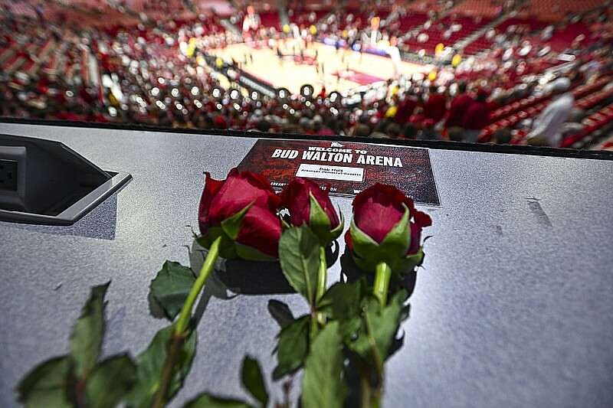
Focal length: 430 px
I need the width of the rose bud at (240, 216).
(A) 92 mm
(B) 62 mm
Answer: (B)
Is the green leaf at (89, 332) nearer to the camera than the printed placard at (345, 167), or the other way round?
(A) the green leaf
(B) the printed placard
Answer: (A)
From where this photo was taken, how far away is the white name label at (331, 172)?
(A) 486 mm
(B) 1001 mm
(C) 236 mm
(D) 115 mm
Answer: (A)
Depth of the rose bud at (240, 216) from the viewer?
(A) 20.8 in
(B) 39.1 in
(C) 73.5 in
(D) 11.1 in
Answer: (D)
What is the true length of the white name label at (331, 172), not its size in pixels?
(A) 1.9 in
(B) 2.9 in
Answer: (B)
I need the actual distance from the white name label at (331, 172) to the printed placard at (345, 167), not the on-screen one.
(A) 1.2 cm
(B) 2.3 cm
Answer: (B)
